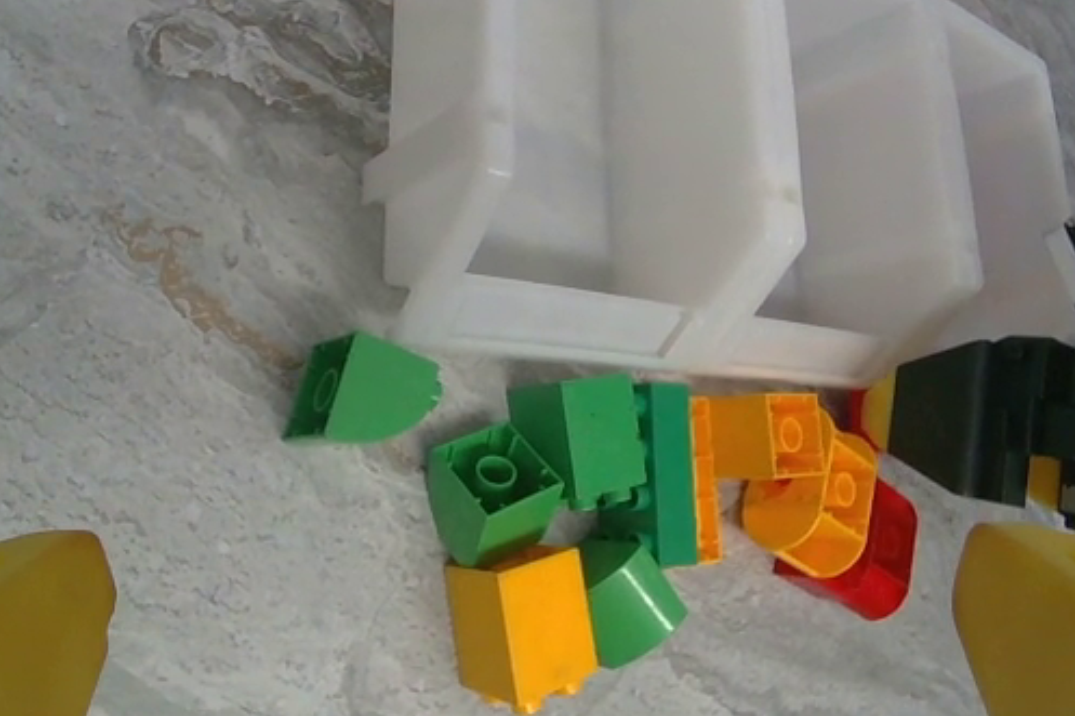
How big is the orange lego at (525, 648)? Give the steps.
Physical size ≈ 4.4 cm
Opposite edges: (510, 559), (536, 711)
Size in the image = sqrt((536 - 510)^2 + (711 - 559)^2) = 154 px
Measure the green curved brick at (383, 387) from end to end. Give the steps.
Physical size ≈ 4.3 cm
Opposite edges: (299, 387), (440, 387)
Size in the image = 440 - 299 = 141 px
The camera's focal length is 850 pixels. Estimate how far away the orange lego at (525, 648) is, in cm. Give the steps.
Distance = focal length * physical size / size in the image = 850 * 4.4 / 154 = 24.3 cm
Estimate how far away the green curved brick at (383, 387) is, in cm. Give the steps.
Distance = focal length * physical size / size in the image = 850 * 4.3 / 141 = 25.9 cm
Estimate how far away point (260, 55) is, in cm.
27.4
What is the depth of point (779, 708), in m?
0.35
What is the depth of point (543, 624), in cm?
25.5
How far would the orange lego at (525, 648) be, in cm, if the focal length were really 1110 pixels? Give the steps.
Distance = focal length * physical size / size in the image = 1110 * 4.4 / 154 = 31.7 cm
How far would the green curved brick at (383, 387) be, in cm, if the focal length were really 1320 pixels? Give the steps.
Distance = focal length * physical size / size in the image = 1320 * 4.3 / 141 = 40.3 cm
